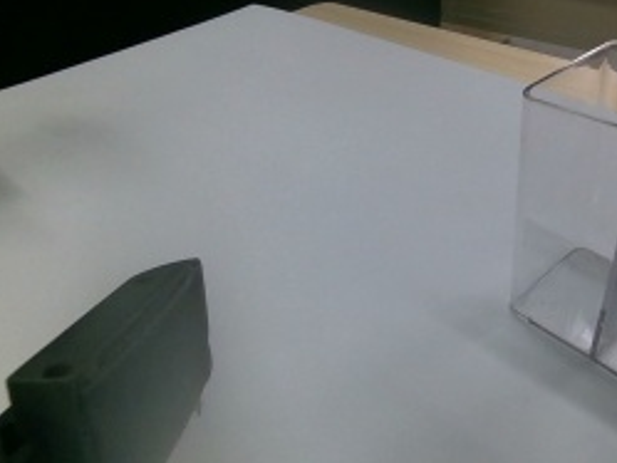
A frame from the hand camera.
Could you work out the distance between pixel column 481, row 305 and pixel column 340, row 318? (Unit: millimeters)
Answer: 63
Work out how far pixel column 479, row 8 is from the camera's viewpoint. (Unit: millimeters)
Answer: 1650
Pixel column 273, row 127 or pixel column 3, row 300, which one's closer?
Answer: pixel column 3, row 300
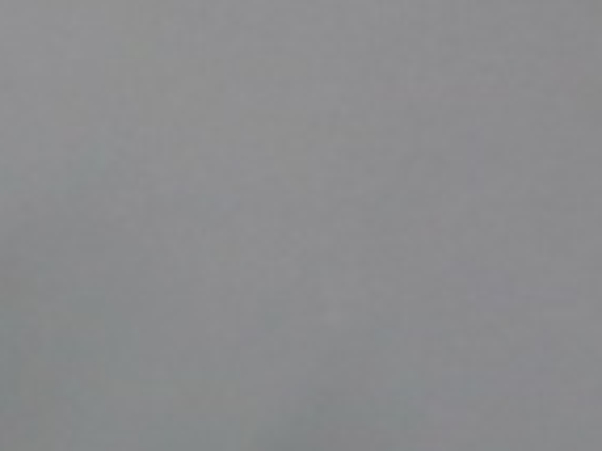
Could you work out the distance between pixel column 191, row 432 and pixel column 473, row 238? (Unit: millimeters)
Answer: 88
Work out how far pixel column 191, row 432 is from the camera's viewpoint. (Unit: millimeters)
Answer: 171
Pixel column 162, row 368 or pixel column 473, row 238, which one's closer?
Answer: pixel column 162, row 368
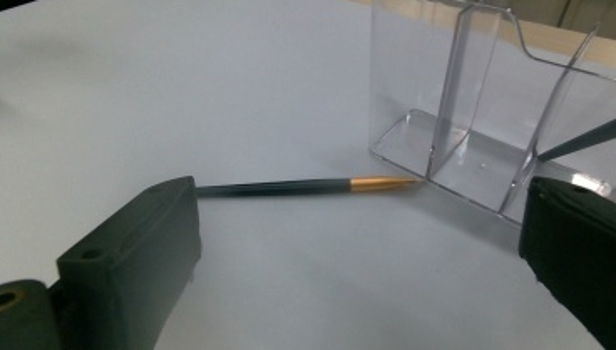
Could you work out the distance between pixel column 514, row 19 and pixel column 437, row 136? (Unit: millimeters)
Answer: 66
Work out how far pixel column 437, row 136 is from the camera's viewpoint. (Unit: millimeters)
Answer: 177
Pixel column 392, row 332 or pixel column 384, row 101, which one's closer?
Answer: pixel column 392, row 332
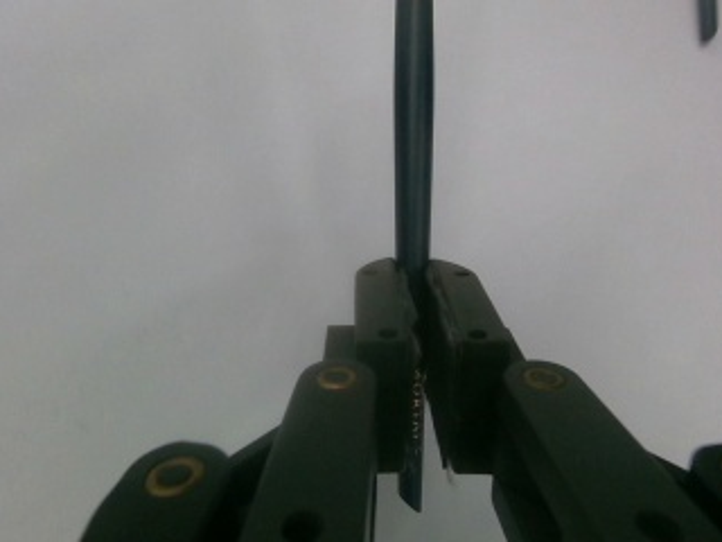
Could you work out the distance between pixel column 513, row 258 and pixel column 37, row 427? (Unit: millimeters)
Answer: 132
Work out how far pixel column 402, row 299 is from the camera's viewpoint. (Unit: millimeters)
Answer: 80
Pixel column 37, row 427 or pixel column 233, row 91, which one's closer?
Answer: pixel column 37, row 427
